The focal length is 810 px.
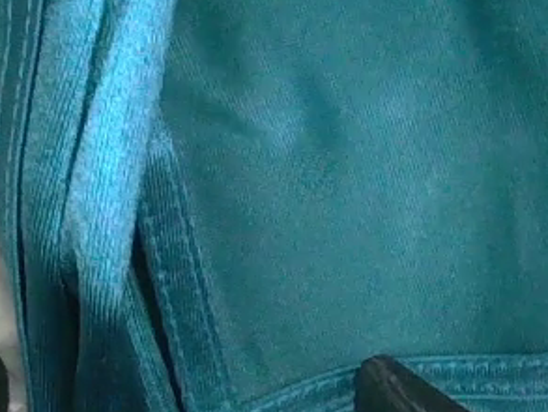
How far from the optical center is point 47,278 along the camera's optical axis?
0.424ft

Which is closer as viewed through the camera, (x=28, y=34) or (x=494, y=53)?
(x=28, y=34)

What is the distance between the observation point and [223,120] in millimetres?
144

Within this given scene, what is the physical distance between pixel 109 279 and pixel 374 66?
0.060 m

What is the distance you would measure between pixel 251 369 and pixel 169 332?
0.058 feet

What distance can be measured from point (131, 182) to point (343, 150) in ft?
0.135

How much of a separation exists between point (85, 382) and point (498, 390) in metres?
0.079

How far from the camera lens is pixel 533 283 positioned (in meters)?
0.156

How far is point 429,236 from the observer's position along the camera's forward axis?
0.504 feet

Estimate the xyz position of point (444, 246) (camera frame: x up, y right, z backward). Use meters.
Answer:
(-0.008, 0.031, -0.154)

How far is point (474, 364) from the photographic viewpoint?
158mm

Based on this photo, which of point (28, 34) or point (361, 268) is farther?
point (361, 268)

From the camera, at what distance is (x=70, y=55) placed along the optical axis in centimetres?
12.3

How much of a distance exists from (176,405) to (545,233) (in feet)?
0.248

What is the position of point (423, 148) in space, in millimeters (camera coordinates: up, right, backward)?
(10, 27, -151)

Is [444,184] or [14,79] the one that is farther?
[444,184]

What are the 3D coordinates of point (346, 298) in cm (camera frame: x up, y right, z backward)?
(-1.8, 1.3, -15.3)

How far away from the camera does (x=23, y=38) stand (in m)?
0.127

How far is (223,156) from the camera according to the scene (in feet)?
0.475

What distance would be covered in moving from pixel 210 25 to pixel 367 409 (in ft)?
0.228

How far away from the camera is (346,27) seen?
0.145m
